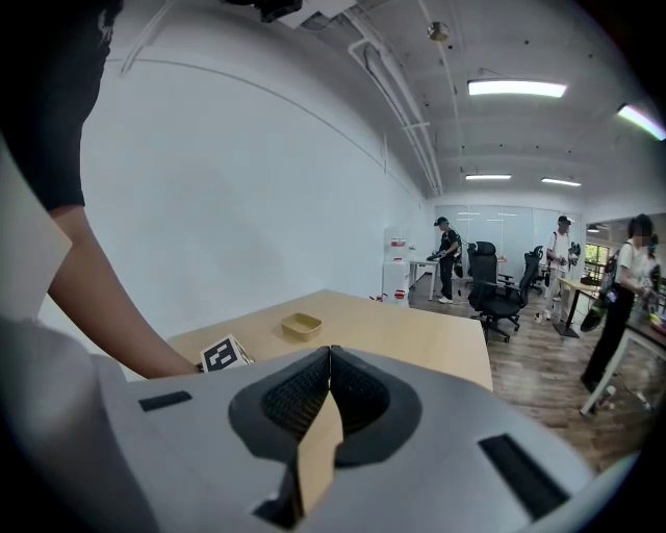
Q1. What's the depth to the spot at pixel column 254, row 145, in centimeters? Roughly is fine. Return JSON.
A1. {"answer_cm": 65}

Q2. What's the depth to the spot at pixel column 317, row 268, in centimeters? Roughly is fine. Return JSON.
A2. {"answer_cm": 112}

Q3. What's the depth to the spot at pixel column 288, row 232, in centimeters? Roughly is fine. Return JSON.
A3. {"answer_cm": 90}

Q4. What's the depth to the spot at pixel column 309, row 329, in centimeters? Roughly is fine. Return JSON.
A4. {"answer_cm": 62}

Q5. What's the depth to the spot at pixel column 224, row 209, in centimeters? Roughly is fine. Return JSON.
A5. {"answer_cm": 61}

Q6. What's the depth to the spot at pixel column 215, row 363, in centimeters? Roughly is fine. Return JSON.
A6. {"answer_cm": 19}

